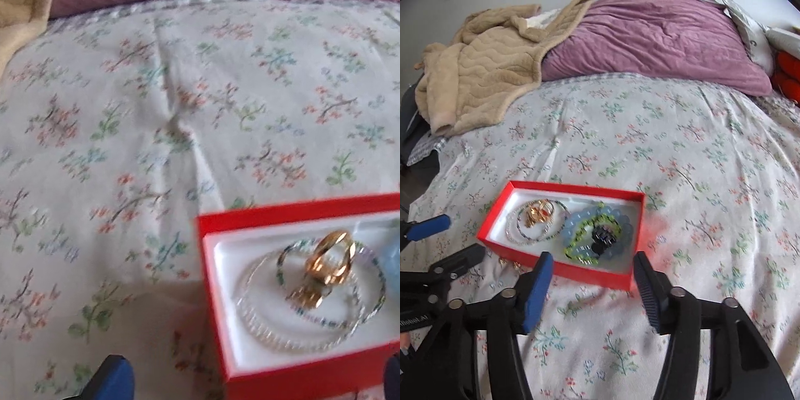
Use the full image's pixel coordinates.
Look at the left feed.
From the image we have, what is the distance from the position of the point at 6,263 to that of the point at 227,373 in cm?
19.5

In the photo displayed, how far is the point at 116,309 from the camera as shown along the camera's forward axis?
8.61 inches

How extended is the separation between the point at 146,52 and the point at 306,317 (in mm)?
322

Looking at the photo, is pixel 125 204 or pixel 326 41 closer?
pixel 125 204

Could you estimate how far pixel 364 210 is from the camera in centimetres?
21.2

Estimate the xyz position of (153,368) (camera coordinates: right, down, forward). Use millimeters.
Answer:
(-27, 90, 193)

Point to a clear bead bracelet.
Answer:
[291, 345]

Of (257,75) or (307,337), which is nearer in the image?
(307,337)

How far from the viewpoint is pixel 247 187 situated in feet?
0.945

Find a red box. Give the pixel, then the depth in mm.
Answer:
[365, 376], 159 mm

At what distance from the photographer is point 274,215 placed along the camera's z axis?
8.20 inches

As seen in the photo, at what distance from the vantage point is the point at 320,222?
212 mm

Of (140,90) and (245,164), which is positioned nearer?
(245,164)

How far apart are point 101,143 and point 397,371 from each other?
31.2 centimetres

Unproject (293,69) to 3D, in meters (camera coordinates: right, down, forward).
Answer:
(0.092, -0.138, 0.374)

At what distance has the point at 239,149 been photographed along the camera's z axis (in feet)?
1.040

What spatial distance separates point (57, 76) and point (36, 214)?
7.21 inches

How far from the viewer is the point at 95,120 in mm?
358

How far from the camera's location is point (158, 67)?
37.3 centimetres
